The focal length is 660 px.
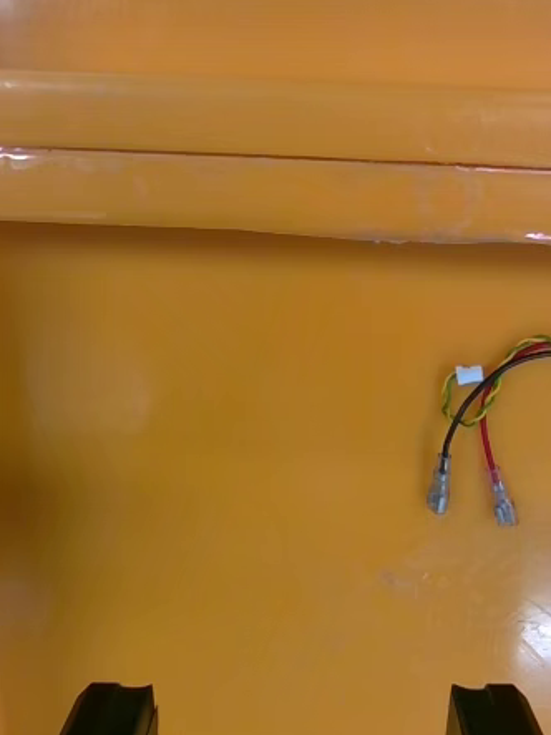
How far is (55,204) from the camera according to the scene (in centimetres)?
14.4

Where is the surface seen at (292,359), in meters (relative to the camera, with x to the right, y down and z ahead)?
(0.006, -0.003, 0.218)

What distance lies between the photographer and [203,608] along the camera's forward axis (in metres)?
0.250

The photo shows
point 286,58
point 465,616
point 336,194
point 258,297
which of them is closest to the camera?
point 336,194

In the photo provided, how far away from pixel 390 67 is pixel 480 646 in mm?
207

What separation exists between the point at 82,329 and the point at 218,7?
10.7cm

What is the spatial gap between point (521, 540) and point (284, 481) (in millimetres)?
88

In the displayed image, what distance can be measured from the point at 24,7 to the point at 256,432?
146 millimetres

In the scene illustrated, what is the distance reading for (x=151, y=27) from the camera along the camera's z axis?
0.192 meters

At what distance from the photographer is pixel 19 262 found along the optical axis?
0.710 ft

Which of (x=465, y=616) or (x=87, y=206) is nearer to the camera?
(x=87, y=206)

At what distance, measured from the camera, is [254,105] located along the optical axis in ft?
0.442

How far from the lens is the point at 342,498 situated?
0.232m

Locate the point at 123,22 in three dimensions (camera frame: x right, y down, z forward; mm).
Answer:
(-44, -99, 192)

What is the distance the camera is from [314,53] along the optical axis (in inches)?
7.49

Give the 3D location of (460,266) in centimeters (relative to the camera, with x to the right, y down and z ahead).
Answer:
(5.8, -3.2, 20.5)

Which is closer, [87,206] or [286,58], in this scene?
[87,206]

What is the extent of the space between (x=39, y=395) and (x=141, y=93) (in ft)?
0.415

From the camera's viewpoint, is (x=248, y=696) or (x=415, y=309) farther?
(x=248, y=696)

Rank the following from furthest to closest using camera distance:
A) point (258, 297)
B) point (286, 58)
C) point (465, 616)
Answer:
1. point (465, 616)
2. point (258, 297)
3. point (286, 58)

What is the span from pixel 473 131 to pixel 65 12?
13.0 centimetres

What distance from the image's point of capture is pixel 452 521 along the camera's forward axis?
0.231 metres

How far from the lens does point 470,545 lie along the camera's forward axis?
0.233 metres
